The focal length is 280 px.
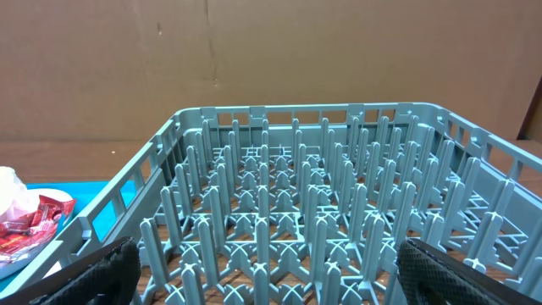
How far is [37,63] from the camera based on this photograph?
591 mm

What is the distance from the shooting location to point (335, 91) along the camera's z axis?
0.592 metres

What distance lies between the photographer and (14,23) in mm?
558

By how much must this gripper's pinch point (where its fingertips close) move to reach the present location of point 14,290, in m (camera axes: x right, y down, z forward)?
(-0.163, 0.054, 0.081)

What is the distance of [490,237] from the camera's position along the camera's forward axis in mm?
294

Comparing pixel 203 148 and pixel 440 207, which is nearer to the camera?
pixel 440 207

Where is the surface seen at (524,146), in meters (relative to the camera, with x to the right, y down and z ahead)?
(0.554, -0.011, 0.588)

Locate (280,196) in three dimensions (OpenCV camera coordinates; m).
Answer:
(0.017, 0.062, 0.382)

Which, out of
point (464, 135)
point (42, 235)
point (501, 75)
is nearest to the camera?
point (42, 235)

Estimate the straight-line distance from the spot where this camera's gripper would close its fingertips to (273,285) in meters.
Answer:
0.221

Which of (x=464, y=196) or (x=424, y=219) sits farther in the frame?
(x=464, y=196)

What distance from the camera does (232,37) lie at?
55.1cm

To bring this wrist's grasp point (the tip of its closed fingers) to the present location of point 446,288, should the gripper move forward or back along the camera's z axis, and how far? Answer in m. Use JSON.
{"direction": "back", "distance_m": 0.025}

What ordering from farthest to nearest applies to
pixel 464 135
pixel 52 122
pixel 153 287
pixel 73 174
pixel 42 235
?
pixel 52 122, pixel 73 174, pixel 464 135, pixel 42 235, pixel 153 287

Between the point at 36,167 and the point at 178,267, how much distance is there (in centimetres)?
44.4

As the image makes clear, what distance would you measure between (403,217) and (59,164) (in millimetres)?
633

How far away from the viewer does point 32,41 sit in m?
0.572

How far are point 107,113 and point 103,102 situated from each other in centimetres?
2.4

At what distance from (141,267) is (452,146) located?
49.6 centimetres

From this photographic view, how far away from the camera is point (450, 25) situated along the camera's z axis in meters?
0.531

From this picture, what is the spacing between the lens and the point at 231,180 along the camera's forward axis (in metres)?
0.445

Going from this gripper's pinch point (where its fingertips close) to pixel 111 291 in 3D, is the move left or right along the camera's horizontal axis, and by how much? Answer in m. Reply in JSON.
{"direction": "left", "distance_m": 0.046}

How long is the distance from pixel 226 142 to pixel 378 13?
0.388 metres

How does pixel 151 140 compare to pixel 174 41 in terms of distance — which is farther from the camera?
pixel 174 41

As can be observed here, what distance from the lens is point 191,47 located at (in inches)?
22.10

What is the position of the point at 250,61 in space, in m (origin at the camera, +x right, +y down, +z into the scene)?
(-0.038, -0.186, 0.570)

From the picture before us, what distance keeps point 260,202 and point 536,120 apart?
0.673 m
